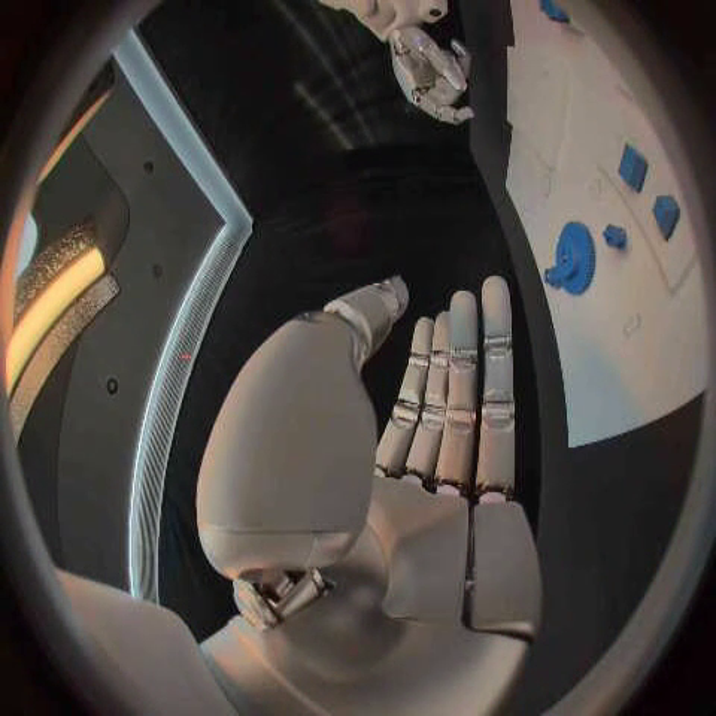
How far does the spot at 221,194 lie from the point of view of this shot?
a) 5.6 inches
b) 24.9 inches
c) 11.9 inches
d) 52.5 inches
d
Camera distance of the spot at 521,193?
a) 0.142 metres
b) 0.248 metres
b
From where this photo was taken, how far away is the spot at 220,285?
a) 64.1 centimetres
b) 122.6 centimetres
b
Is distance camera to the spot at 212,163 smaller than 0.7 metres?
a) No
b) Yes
a
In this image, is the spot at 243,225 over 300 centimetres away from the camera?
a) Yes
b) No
b
